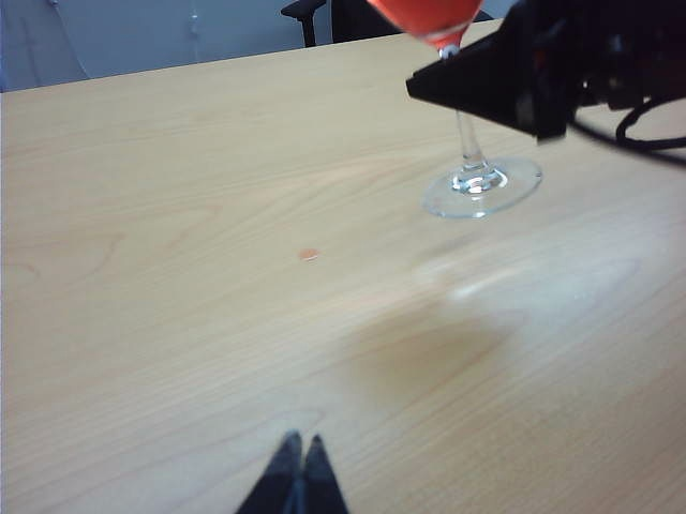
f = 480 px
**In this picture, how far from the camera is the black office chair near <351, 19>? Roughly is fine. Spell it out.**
One hundred sixty-five centimetres.

